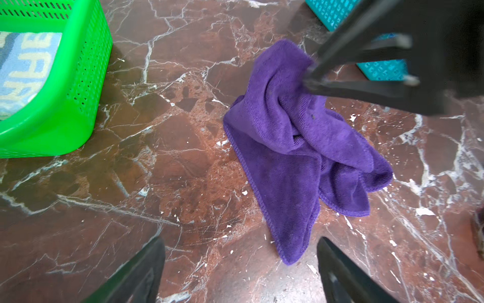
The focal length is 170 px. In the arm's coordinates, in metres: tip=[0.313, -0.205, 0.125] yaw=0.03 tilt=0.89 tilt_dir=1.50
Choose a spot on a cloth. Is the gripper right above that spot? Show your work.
Cloth: pixel (306, 158)
Where the gripper would land: (227, 239)
Error right in the picture ≈ 0.098 m
Error up in the picture ≈ 0.088 m
Picture right, in the arm's axes = (cos(yaw), sin(yaw)) = (cos(0.03), sin(0.03)) = (1.000, 0.030)
Picture up, in the arm's axes = (-sin(yaw), cos(yaw)) = (-0.030, 1.000)
Move = error right * picture right + error up * picture up = 0.098 * (1.000, 0.030) + 0.088 * (-0.030, 1.000) = (0.095, 0.091) m
Goal = tip + move = (0.313, -0.205) + (0.095, 0.091) = (0.408, -0.114) m
Length of the move = sqrt(0.095^2 + 0.091^2) = 0.132 m
Lined up (within 0.02 m)? 0.132 >= 0.02, so no
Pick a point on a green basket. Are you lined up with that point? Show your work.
Green basket: pixel (51, 126)
Where the gripper would land: (227, 239)
Error right in the picture ≈ -0.170 m
Error up in the picture ≈ 0.092 m
Picture right, in the arm's axes = (cos(yaw), sin(yaw)) = (cos(0.03), sin(0.03)) = (1.000, 0.030)
Picture up, in the arm's axes = (-sin(yaw), cos(yaw)) = (-0.030, 1.000)
Move = error right * picture right + error up * picture up = -0.170 * (1.000, 0.030) + 0.092 * (-0.030, 1.000) = (-0.173, 0.087) m
Goal = tip + move = (0.313, -0.205) + (-0.173, 0.087) = (0.140, -0.118) m
Length of the move = sqrt((-0.173)^2 + 0.087^2) = 0.194 m
Lined up (within 0.02 m)? 0.194 >= 0.02, so no
